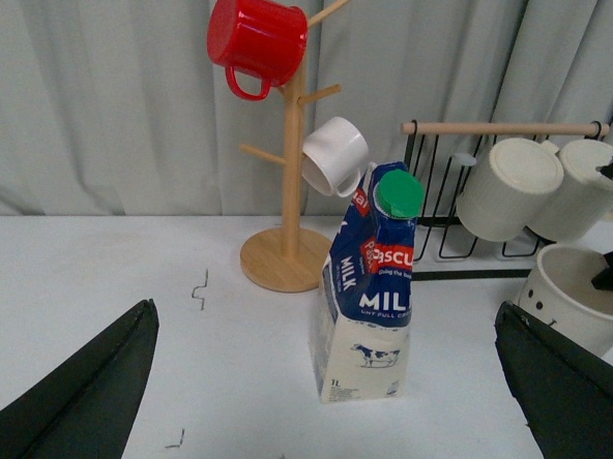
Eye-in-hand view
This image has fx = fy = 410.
Operator: Is the cup seen at (x=336, y=151) left or right of the gripper, and by how much? No need to be exact.
Robot: For the fingers to line up with the cup seen at (x=336, y=151), the hand should shift 2 in to the right.
Operator: How far in the gripper's pointing direction does the cup seen at (x=336, y=151) lie beyond the fingertips? No need to be exact.
Robot: The cup seen at (x=336, y=151) lies ahead of the gripper tips, along the gripper axis, by 14 in.
Operator: I need to line up with the small white mug seen at (x=513, y=182). How far sideways? No need to be exact.
Robot: With respect to the gripper tips, the lateral displacement of the small white mug seen at (x=513, y=182) is 9 in to the right.
Operator: How far into the scene is the small white mug seen at (x=513, y=182), counting from the camera? No need to be exact.
Robot: From where the picture was taken, the small white mug seen at (x=513, y=182) is about 16 in away.
